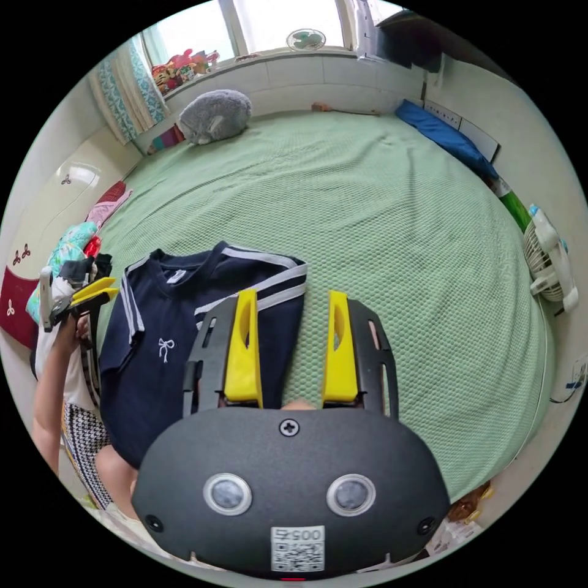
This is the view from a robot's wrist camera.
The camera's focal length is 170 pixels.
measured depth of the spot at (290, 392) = 17 centimeters
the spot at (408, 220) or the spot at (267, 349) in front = The spot at (267, 349)
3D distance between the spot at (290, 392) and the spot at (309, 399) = 2 centimeters
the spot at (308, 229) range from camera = 25 centimeters
